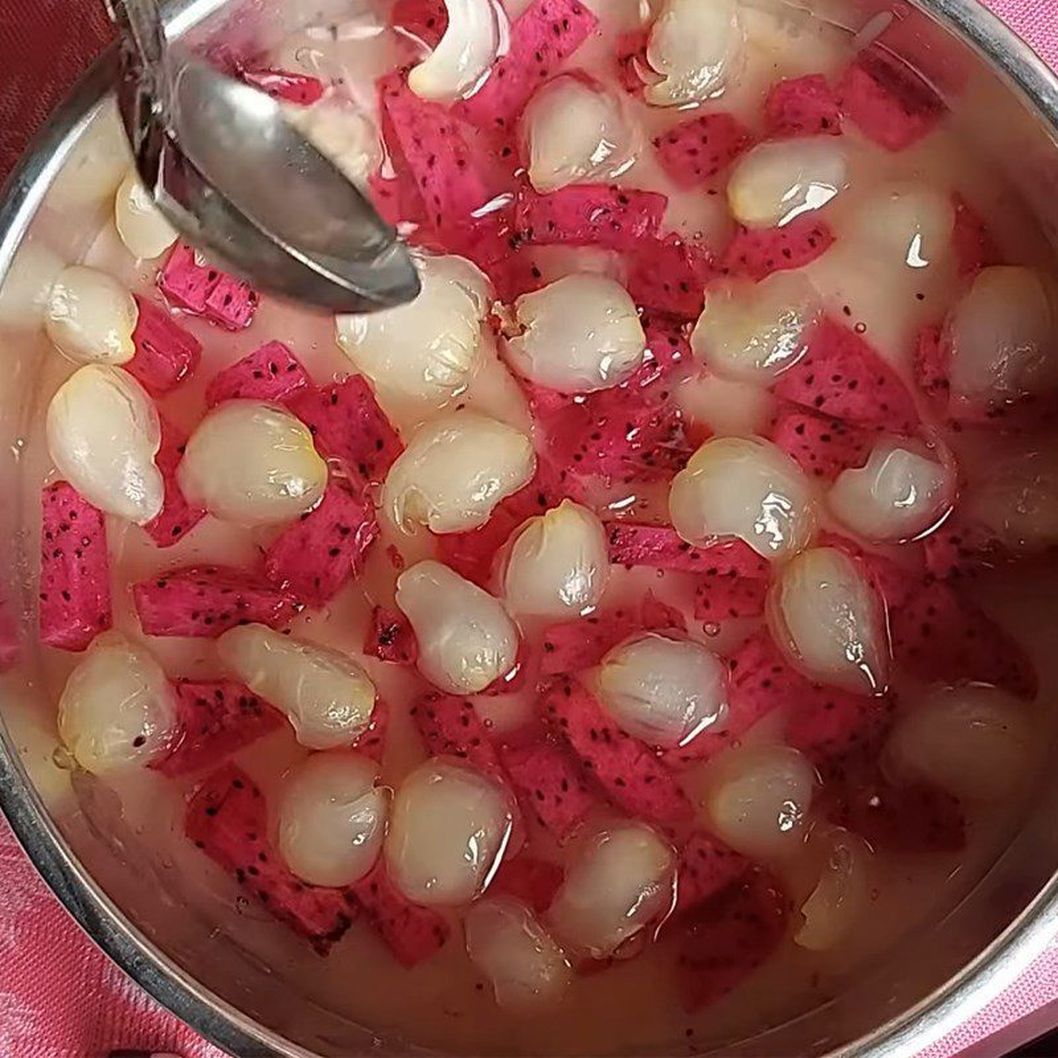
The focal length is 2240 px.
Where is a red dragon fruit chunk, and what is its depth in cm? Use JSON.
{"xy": [255, 860], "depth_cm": 43.3}
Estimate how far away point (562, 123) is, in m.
0.436
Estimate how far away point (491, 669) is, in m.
0.428
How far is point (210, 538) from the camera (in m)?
0.444
